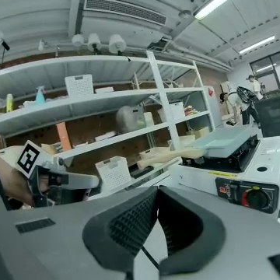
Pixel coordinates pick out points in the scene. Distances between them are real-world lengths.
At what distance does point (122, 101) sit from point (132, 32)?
1186mm

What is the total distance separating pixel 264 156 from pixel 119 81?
6.051 feet

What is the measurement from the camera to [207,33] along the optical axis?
1756 mm

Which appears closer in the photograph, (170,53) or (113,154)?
(113,154)

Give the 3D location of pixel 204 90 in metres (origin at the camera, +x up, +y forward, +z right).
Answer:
(0.816, 1.652, 1.052)

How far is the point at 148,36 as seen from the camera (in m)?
1.51

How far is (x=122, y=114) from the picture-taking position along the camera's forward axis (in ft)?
3.86

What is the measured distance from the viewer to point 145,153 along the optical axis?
145.5 centimetres

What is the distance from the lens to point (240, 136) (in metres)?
0.24

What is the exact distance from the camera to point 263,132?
943 millimetres

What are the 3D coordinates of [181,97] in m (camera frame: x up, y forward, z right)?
(0.808, 2.047, 0.783)

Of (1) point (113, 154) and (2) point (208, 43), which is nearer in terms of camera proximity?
(1) point (113, 154)

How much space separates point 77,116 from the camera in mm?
1380

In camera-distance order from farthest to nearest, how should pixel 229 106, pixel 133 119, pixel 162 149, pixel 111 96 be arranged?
pixel 229 106 > pixel 162 149 > pixel 133 119 > pixel 111 96

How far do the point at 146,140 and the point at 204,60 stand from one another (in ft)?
8.84

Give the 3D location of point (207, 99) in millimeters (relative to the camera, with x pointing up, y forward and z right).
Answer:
(657, 1667, 1105)

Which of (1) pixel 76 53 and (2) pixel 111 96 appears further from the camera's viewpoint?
(1) pixel 76 53

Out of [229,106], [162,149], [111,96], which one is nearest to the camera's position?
[111,96]

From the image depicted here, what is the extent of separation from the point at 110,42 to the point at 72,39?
0.42 m

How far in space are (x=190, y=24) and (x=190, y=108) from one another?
1.58 metres

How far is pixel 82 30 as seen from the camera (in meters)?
1.15

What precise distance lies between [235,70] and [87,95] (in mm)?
5183

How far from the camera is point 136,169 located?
1198 millimetres
